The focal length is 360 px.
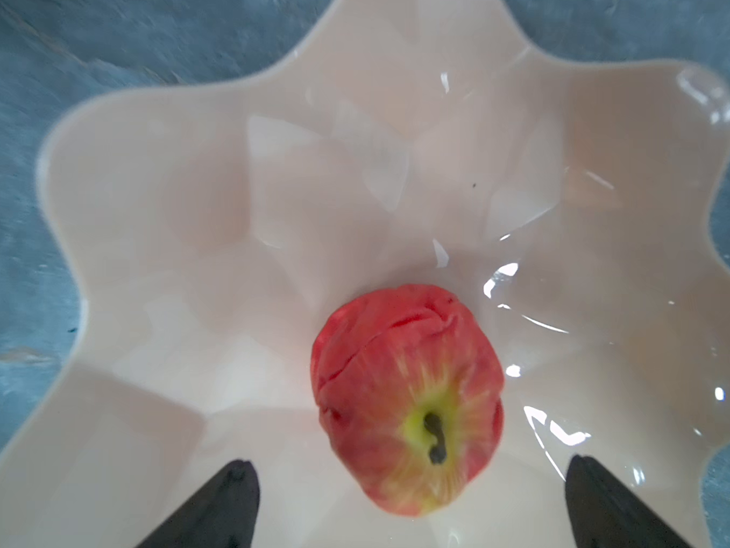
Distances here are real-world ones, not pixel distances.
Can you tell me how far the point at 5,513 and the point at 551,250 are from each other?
19.1 centimetres

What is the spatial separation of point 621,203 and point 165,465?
188mm

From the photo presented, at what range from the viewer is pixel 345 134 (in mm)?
124

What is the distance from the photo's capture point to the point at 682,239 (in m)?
0.121

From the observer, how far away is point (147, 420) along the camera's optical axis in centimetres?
13.1

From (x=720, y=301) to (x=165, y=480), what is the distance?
8.29 inches

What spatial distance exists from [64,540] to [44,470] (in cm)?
2.1

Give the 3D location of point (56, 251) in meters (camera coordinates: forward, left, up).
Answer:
(0.164, 0.123, 0.009)

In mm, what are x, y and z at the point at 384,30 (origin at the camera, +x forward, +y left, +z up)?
(102, -6, 64)

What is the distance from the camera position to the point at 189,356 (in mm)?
138

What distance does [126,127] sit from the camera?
0.315 ft

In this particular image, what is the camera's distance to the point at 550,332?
0.529 feet

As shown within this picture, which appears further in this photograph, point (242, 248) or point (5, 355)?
point (5, 355)

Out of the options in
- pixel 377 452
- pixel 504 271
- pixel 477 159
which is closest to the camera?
pixel 377 452

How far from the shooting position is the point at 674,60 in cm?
15.9

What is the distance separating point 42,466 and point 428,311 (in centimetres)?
11.3

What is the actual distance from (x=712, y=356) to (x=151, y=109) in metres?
0.202

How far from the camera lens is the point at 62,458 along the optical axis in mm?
114

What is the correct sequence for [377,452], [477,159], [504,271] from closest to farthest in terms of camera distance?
[377,452] → [477,159] → [504,271]

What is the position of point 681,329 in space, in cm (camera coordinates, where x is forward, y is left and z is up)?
(13.2, -12.9, -2.1)

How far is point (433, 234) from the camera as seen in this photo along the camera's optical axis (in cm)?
15.5

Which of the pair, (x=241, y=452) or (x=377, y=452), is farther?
(x=241, y=452)

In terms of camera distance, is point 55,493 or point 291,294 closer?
point 55,493
